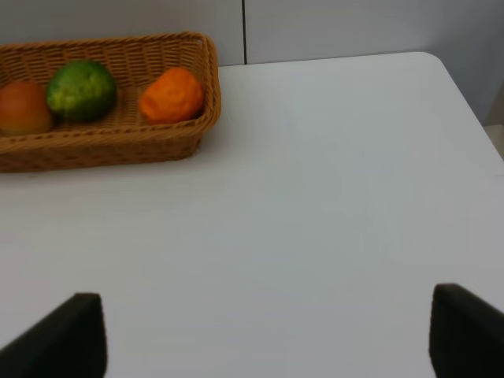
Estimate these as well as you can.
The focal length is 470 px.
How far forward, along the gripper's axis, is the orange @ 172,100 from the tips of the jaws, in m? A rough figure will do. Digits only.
0.41
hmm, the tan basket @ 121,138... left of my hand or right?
left
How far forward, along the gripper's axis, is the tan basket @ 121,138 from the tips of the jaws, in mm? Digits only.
371
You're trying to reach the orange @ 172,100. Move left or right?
left
